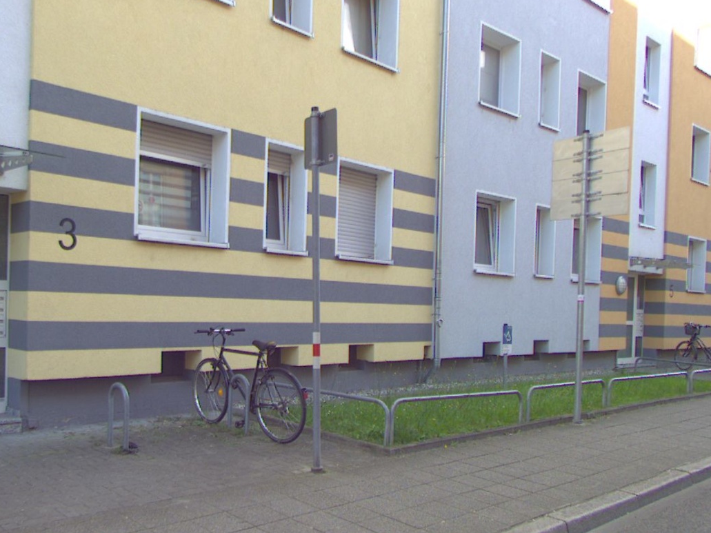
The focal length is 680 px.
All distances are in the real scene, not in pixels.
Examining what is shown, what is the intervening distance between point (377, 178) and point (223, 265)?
3.46m

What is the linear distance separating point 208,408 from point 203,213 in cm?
234

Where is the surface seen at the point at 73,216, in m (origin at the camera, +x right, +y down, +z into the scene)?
(-2.77, -0.49, 6.44)

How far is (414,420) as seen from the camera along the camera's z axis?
738 centimetres

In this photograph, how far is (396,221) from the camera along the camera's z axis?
1061cm

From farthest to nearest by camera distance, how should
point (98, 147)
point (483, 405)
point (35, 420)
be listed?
point (483, 405) > point (98, 147) > point (35, 420)

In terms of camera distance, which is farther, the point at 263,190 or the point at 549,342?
the point at 549,342

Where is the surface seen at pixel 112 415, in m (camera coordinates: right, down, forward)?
(-2.17, 1.28, 5.82)

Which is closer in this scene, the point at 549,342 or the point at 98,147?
the point at 98,147

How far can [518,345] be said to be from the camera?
13.1 m

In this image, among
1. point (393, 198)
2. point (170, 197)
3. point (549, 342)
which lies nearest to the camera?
point (170, 197)

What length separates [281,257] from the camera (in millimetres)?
8635

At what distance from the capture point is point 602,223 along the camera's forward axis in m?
15.6

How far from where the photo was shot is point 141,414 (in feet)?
23.6

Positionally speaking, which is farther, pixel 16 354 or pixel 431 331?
pixel 431 331

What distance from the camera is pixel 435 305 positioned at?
37.1 ft

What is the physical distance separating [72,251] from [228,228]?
2055 millimetres

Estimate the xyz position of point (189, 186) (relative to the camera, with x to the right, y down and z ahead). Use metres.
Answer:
(-2.08, -0.97, 8.39)

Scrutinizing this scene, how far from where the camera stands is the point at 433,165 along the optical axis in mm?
11326

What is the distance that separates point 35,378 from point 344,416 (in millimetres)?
3266

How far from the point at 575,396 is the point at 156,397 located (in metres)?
6.09

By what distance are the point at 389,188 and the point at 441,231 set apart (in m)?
1.20

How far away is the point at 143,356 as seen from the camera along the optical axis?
23.2 feet
